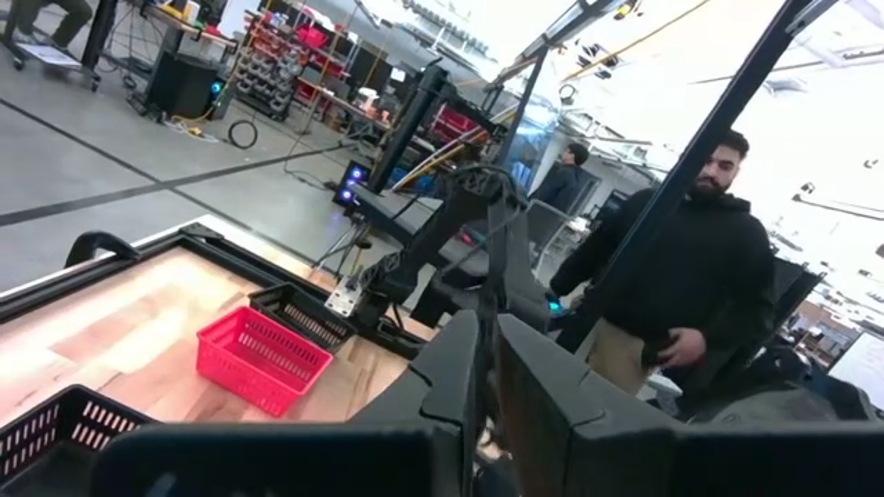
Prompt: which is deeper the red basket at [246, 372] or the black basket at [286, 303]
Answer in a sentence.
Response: For the red basket at [246, 372] versus the black basket at [286, 303], the deeper object is the black basket.

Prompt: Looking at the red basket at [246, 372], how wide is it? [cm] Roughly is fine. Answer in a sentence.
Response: The real width of the red basket at [246, 372] is roughly 14 cm.

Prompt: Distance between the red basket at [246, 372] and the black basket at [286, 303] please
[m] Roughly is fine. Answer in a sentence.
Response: The red basket at [246, 372] and the black basket at [286, 303] are 0.17 m apart.

